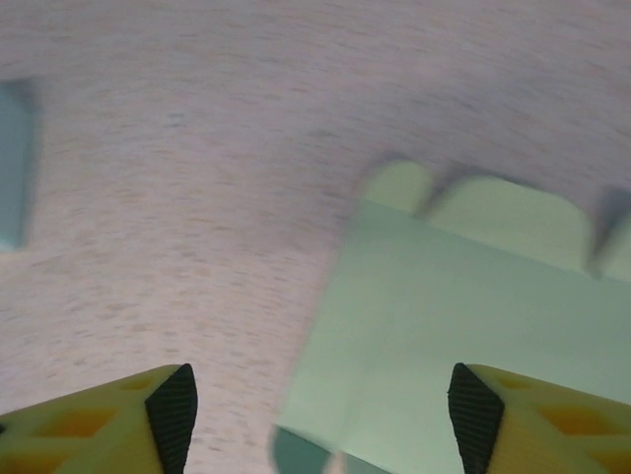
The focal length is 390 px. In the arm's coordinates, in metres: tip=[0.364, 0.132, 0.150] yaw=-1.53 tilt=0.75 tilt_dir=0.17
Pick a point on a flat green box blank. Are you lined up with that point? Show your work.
Flat green box blank: pixel (463, 326)
Where the gripper would land if lowered vertically: (349, 365)
Gap right in the image ≈ 0.066 m
Gap up in the image ≈ 0.021 m
Image right, in the arm's axes = (cos(yaw), sin(yaw)) = (cos(-1.53), sin(-1.53)) = (0.041, -0.999)
Image up, in the arm's axes = (-sin(yaw), cos(yaw)) = (0.999, 0.041)
Move = gap right × image right + gap up × image up = 0.066 × (0.041, -0.999) + 0.021 × (0.999, 0.041) = (0.024, -0.065) m
New position = tip + move = (0.364, 0.132) + (0.024, -0.065) = (0.388, 0.067) m
Length of the move = √(0.024² + (-0.065)²) = 0.069 m
Lined up (within 0.02 m)? 0.069 ≥ 0.02, so no
